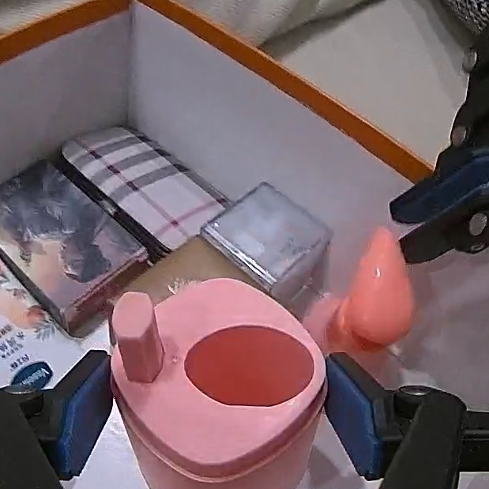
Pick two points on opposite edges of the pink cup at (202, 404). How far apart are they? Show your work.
Actual size ≈ 4.7 cm
Edge pixels: (120, 413), (326, 392)
Size in pixels = √((326 - 120)² + (413 - 392)²) = 207 px
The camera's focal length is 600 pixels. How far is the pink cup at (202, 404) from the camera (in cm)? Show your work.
Distance = focal length · actual size / size in pixels = 600 · 4.7 / 207 = 13.6 cm
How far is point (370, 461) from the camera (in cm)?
9.8
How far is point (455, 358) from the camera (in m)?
0.26
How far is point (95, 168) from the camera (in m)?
0.33
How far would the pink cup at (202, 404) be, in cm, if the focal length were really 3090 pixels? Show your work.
Distance = focal length · actual size / size in pixels = 3090 · 4.7 / 207 = 70.2 cm
